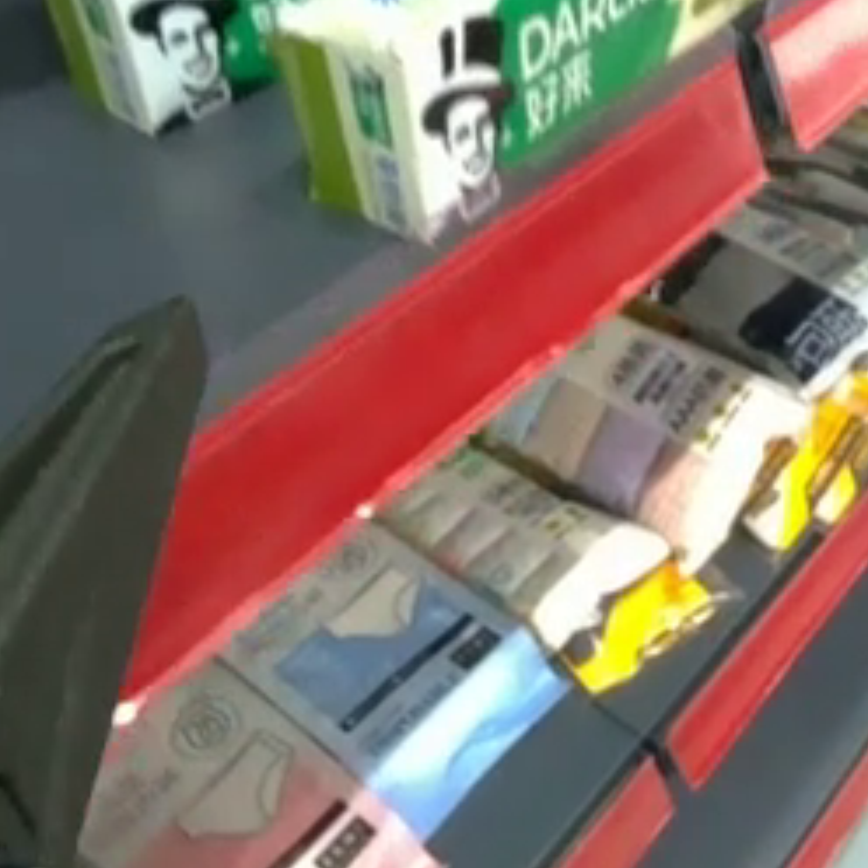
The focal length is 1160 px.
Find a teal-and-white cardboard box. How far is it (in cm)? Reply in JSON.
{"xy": [414, 680], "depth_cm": 60.5}
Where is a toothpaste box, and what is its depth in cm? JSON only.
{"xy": [484, 36], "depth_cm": 24.9}
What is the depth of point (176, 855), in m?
0.546
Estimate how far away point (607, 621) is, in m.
0.667
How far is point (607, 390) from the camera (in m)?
0.732
